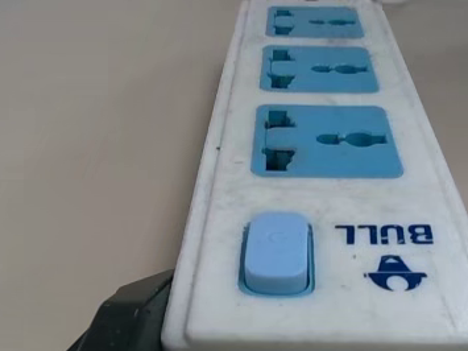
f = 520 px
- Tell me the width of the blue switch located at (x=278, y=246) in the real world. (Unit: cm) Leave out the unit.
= 1.1
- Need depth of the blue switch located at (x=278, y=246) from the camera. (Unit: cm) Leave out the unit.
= 9.0
